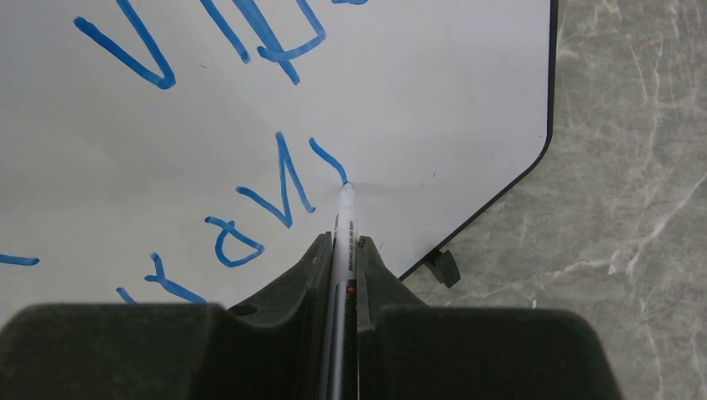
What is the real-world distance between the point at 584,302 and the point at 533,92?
0.595 ft

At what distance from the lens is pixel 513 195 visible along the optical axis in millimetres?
306

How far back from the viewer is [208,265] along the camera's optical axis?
17.0 centimetres

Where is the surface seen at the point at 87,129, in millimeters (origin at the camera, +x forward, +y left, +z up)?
(115, 88, 22)

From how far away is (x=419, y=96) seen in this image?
0.183 metres

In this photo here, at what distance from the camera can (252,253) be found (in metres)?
0.180

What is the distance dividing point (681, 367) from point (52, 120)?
1.401 feet

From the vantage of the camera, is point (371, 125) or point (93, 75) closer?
point (93, 75)

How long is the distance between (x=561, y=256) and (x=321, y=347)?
0.271 m

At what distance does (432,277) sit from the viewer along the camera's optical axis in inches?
11.57

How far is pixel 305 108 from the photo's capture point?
153 mm

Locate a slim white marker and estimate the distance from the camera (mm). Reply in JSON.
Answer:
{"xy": [344, 217], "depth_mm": 155}

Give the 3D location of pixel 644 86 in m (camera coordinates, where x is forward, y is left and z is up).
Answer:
(0.327, -0.260, 0.103)

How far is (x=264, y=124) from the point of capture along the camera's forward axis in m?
0.147

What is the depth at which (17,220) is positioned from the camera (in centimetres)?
11.9

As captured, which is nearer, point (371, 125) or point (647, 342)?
point (371, 125)

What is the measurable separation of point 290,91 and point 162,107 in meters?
0.047

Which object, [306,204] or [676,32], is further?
[676,32]
